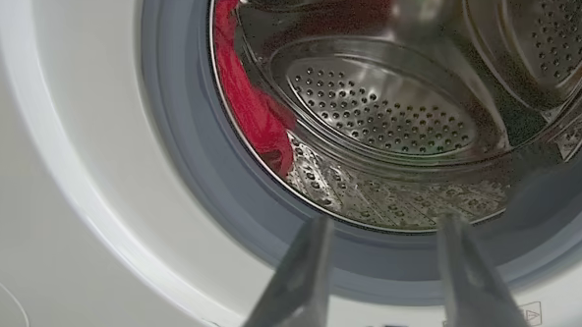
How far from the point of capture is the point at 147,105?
36.8 centimetres

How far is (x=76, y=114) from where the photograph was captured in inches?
15.18

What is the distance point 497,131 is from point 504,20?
16.3 cm

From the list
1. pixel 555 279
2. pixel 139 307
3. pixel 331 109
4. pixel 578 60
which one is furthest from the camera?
pixel 331 109

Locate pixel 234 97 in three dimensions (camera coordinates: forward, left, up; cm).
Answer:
(46.3, 4.9, 5.8)

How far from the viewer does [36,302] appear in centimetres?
47.8

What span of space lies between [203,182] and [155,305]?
130 mm

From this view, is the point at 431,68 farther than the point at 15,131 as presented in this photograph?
Yes

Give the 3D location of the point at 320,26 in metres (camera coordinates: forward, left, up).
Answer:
(0.699, -0.042, 0.191)

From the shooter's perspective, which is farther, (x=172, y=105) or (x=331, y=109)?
(x=331, y=109)

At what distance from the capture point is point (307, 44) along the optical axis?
2.351 ft

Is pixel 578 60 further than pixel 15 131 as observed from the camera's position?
Yes

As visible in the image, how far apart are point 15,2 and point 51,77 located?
2.01 inches

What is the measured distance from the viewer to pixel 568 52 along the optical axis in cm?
58.1

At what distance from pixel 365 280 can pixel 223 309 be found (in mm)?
132

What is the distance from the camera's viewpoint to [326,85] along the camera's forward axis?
733 mm

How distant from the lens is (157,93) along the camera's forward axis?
1.169ft

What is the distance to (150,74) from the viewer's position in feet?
1.15

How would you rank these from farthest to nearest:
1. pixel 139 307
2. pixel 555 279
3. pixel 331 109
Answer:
pixel 331 109 > pixel 139 307 > pixel 555 279

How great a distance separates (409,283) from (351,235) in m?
0.08

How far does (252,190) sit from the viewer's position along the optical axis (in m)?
0.41

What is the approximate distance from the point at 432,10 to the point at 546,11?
5.74 inches

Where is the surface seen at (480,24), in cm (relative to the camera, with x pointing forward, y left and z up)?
(61.8, -24.6, 18.5)
